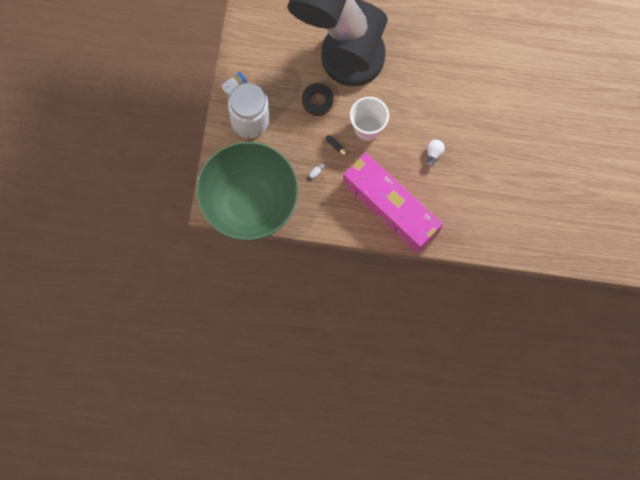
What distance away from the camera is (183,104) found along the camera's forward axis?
3515mm

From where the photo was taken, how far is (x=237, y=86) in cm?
273.2

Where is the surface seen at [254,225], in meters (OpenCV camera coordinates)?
(-0.127, -0.028, 2.785)

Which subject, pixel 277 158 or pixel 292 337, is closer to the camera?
pixel 277 158

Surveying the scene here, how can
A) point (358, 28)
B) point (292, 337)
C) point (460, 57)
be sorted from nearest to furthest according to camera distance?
point (358, 28) < point (460, 57) < point (292, 337)

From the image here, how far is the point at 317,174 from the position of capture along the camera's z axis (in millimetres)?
2811

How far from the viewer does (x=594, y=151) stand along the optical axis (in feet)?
9.316

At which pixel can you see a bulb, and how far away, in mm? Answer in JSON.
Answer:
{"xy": [434, 152], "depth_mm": 2805}

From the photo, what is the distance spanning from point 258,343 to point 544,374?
26.55 inches

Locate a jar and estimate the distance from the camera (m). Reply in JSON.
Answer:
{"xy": [248, 110], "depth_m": 2.720}

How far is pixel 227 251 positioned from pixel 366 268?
334 mm

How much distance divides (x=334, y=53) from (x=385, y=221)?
1.109 feet

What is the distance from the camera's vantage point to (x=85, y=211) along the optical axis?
344.5 centimetres

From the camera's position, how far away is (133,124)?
11.485 feet

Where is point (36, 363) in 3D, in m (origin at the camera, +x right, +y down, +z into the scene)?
(-0.662, 0.288, 3.354)

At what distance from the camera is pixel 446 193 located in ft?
9.233

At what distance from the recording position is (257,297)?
133.84 inches

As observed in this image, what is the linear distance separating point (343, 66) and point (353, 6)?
16.4 centimetres

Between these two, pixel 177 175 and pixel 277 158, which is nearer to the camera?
pixel 277 158
